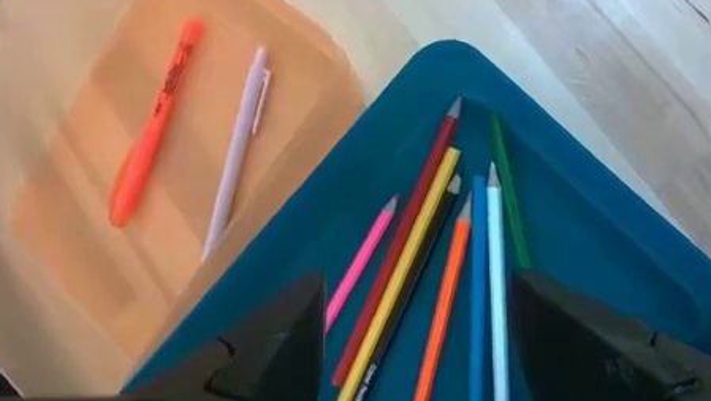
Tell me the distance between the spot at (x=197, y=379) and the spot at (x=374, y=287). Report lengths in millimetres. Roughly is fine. 223 mm.
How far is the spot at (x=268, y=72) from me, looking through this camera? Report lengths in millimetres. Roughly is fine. 300 mm.
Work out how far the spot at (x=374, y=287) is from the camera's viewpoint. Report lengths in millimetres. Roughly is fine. 282 mm.
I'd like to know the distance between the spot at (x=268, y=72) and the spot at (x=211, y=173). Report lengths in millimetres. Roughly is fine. 72 mm.
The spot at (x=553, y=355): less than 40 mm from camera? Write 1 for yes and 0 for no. 0
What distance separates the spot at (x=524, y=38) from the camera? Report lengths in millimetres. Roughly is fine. 262 mm.
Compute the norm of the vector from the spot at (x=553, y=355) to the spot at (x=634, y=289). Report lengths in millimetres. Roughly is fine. 195 mm.
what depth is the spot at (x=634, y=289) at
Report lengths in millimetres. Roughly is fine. 247 mm.
